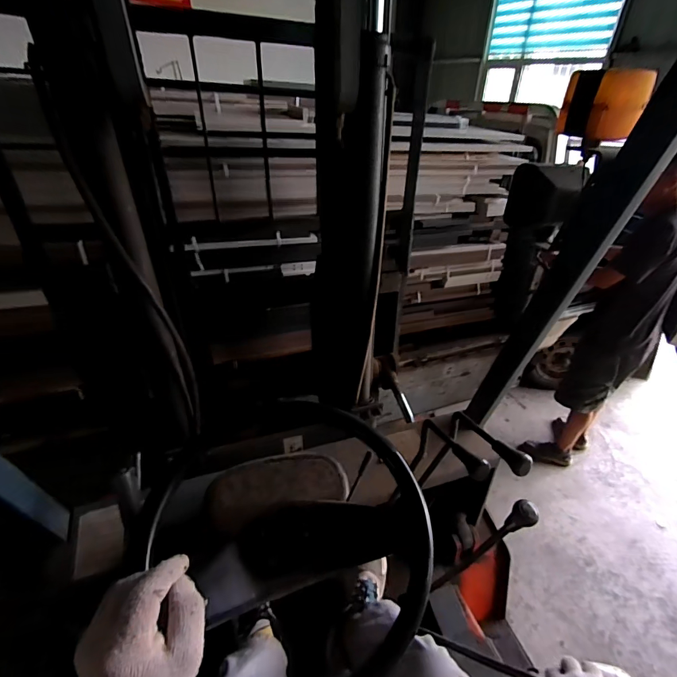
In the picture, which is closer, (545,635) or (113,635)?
(113,635)

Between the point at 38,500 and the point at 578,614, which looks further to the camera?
the point at 578,614

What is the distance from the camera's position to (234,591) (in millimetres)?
426

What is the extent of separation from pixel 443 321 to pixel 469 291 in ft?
0.728

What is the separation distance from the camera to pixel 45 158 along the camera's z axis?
44.61 inches

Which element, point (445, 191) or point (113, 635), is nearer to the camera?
point (113, 635)

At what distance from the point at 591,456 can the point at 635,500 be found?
0.324 metres

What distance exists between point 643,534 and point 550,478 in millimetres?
473

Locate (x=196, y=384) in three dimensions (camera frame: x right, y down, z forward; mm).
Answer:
(-403, 135, 1117)

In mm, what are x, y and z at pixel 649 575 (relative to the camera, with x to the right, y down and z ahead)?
(1443, 1094, 1591)

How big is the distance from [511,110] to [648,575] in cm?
237.0

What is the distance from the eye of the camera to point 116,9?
2.060ft

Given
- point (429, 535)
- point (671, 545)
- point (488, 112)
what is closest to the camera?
point (429, 535)

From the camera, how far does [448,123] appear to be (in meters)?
1.716

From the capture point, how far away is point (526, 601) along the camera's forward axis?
153.9 cm

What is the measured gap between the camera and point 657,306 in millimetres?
1597

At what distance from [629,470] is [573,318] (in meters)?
0.971

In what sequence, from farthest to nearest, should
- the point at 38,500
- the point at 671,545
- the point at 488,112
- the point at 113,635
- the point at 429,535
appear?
1. the point at 488,112
2. the point at 671,545
3. the point at 38,500
4. the point at 429,535
5. the point at 113,635

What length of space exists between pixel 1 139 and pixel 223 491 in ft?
3.547

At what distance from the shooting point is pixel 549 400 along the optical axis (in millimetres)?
2541

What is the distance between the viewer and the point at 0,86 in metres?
1.007

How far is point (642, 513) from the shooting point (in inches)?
71.85

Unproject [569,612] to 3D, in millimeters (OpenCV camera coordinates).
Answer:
(994, 1174, 1491)
